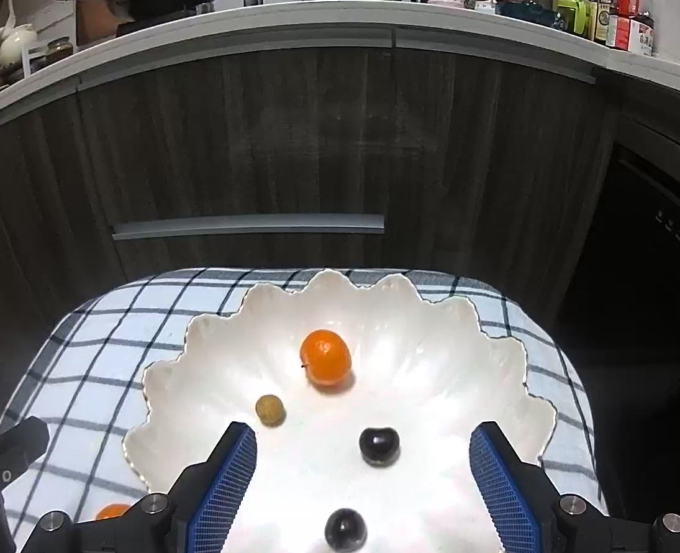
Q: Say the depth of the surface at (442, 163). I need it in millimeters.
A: Looks like 636 mm.
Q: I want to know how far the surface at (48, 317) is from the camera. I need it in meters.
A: 0.895 m, roughly.
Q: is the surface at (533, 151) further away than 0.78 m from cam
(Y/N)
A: N
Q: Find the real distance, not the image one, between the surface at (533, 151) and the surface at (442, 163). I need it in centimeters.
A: Looks like 17.3 cm.
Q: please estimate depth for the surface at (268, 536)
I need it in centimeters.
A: Around 20.7 cm.
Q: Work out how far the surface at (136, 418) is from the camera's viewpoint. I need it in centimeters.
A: It's about 29.1 cm away.
